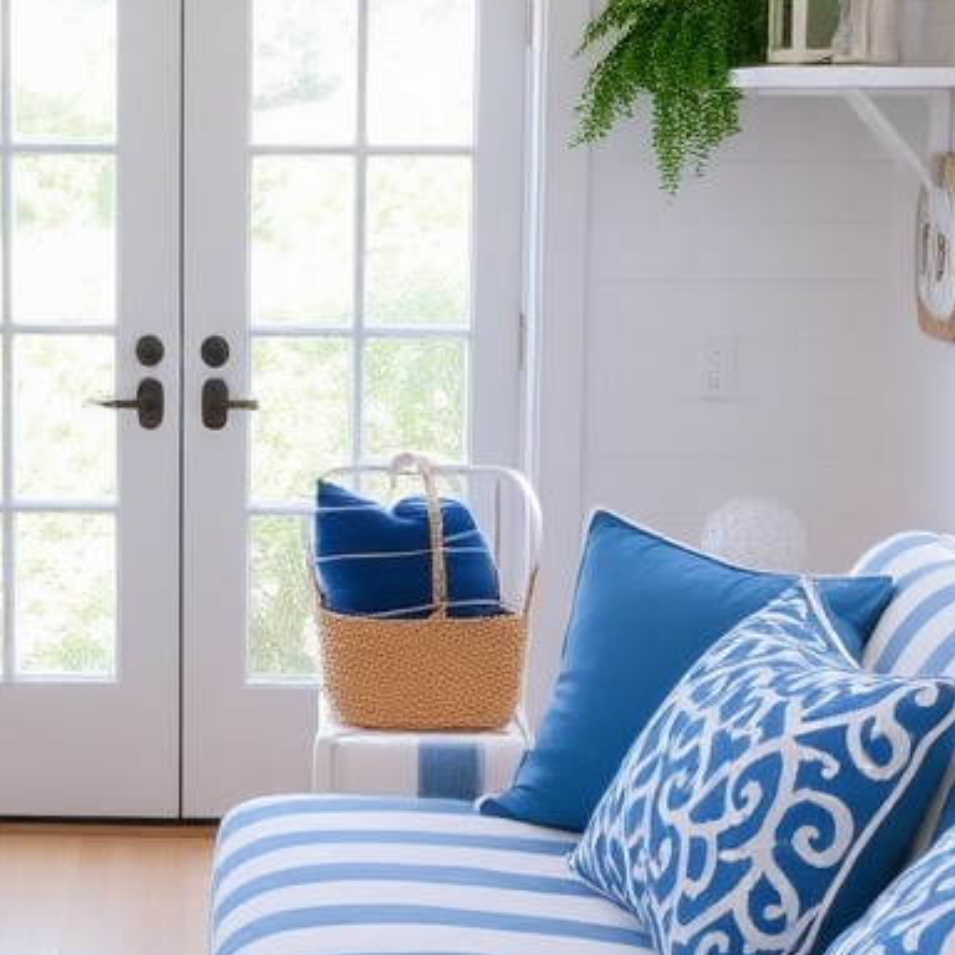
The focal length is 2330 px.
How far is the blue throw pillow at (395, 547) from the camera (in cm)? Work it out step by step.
Endpoints: (314, 563), (494, 564)
Actual span ≈ 26.6 cm
Span in pixels = √((494 - 314)² + (564 - 563)²) = 180 px
Depth = focal length · actual span / span in pixels = 2330 · 26.6 / 180 = 344.3 cm
